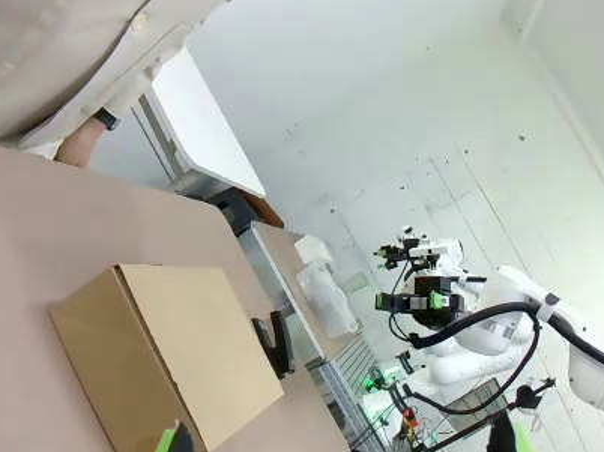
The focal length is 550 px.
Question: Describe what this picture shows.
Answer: A tilted view of a workspace shows a brown cardboard box on a table, a person in light clothing beside it, and white robotic equipment with black cables in front of a white wall.

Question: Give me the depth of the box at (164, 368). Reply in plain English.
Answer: The camera is separated from the box at (164, 368) by 44cm.

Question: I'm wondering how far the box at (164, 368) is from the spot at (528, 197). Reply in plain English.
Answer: A straight line from the spot at (528, 197) to the box at (164, 368) would be 309cm long.

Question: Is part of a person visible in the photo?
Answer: Yes, part of a person in light-coloured clothing is visible.

